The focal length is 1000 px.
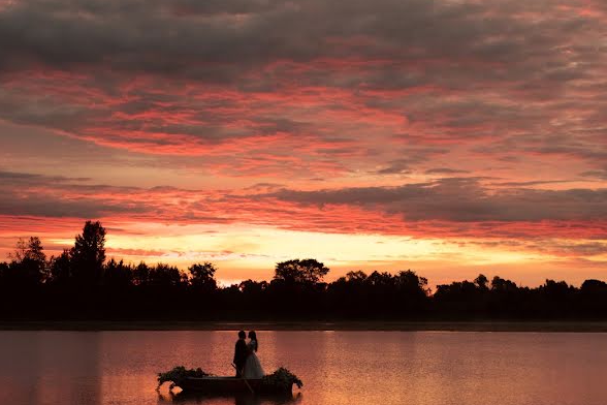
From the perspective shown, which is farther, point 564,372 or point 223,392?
point 564,372

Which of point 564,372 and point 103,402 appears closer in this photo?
point 103,402

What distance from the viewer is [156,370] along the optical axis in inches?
2459

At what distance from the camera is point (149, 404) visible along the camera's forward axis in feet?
129

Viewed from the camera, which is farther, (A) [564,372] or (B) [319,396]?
(A) [564,372]

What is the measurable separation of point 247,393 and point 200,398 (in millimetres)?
1920

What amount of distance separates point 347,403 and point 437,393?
7422 millimetres

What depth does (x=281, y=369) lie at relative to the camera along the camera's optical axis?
1688 inches

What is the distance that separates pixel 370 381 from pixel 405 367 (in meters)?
15.4

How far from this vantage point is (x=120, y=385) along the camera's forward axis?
161 ft

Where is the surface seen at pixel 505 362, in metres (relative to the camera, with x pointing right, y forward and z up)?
(15.77, 77.88, -12.48)

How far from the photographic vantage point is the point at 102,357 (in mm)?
75953

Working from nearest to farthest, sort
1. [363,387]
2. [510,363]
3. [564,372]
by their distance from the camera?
[363,387] < [564,372] < [510,363]

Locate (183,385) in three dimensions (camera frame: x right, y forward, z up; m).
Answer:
(-5.06, 42.07, -7.73)

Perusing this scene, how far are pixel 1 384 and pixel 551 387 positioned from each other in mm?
27654

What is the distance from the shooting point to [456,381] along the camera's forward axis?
182 feet

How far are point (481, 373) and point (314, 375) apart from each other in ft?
37.9

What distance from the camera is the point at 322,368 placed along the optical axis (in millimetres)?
66007

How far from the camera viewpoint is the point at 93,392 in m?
45.3

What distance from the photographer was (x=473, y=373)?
62.9m

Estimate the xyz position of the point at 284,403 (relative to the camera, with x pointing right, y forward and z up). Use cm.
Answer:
(-77, 4010, -808)

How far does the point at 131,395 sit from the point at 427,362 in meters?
37.3

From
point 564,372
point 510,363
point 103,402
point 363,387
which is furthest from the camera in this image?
point 510,363
